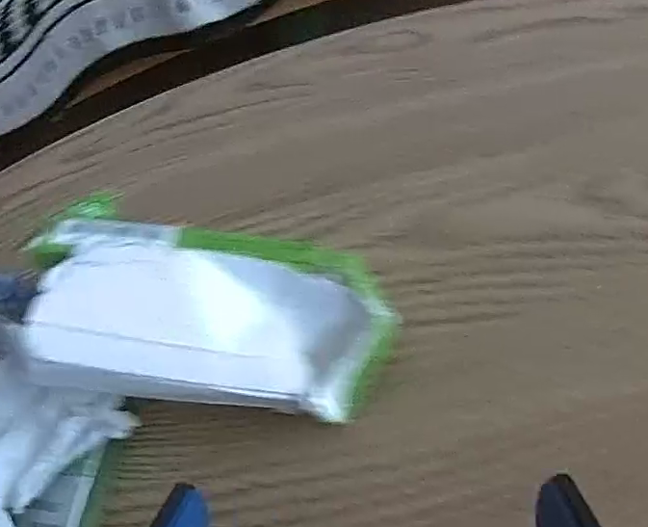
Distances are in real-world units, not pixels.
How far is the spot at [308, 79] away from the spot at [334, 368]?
221 millimetres
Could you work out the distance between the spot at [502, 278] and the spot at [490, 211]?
35 millimetres
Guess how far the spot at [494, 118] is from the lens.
267 millimetres
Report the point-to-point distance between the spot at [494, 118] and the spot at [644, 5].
154 millimetres
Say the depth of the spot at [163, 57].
911 millimetres
